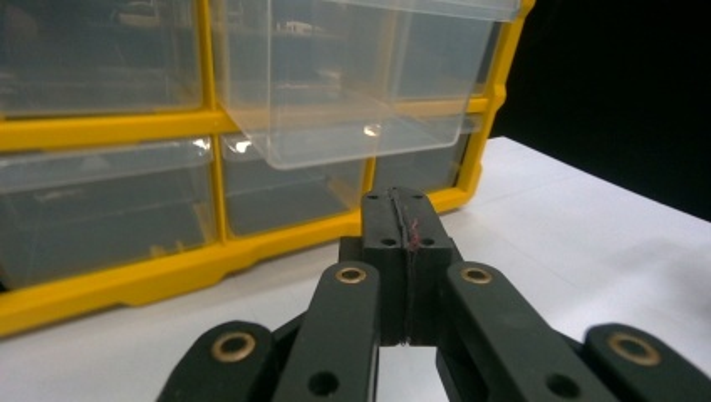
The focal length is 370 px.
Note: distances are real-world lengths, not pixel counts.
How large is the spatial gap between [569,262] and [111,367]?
14.23 inches

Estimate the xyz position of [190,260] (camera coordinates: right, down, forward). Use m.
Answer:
(-0.110, 0.039, 0.241)

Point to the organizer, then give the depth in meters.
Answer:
(108, 278), 0.217 meters

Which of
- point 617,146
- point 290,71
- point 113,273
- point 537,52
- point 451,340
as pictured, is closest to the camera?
point 451,340

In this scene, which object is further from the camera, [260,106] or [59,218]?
[59,218]

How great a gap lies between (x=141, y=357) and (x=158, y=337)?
14 mm

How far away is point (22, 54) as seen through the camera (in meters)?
0.158

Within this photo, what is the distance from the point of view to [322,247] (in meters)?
0.311

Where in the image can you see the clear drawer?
[361, 79]

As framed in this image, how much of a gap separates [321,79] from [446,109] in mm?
81

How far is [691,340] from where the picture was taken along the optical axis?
0.870 feet

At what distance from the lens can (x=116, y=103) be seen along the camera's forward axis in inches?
7.22

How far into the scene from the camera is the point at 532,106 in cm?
118.3

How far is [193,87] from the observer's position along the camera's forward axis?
200mm

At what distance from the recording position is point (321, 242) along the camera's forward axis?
29.9 cm

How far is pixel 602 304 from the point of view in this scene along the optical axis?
290 millimetres

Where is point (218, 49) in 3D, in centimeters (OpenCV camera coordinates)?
(-7.1, -7.9, 18.9)

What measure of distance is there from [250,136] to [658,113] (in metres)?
1.136

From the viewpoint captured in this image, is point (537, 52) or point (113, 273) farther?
point (537, 52)
